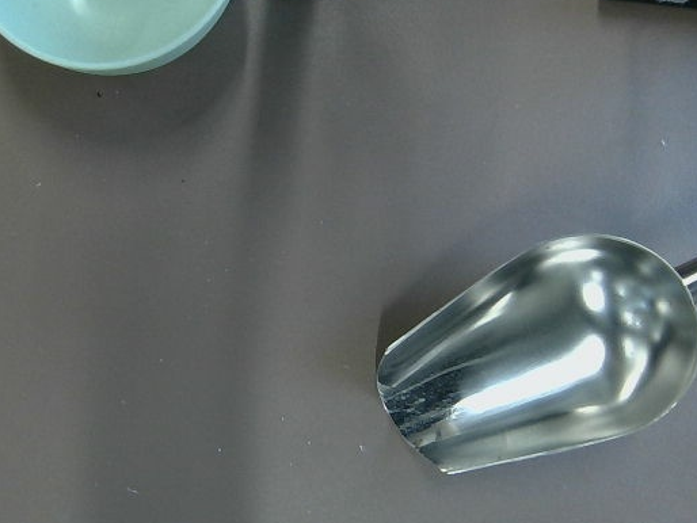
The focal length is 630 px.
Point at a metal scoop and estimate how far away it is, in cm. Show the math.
Position in the image: (544, 357)
Edges: (528, 251), (576, 448)
Span in the image = sqrt((576 - 528)^2 + (448 - 251)^2) = 203 px
Physical span: about 10.4 cm
Depth = focal length * physical span / span in the image = 630 * 10.4 / 203 = 32.3 cm
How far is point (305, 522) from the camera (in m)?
0.35
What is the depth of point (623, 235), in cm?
35.7
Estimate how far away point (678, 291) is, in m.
0.30
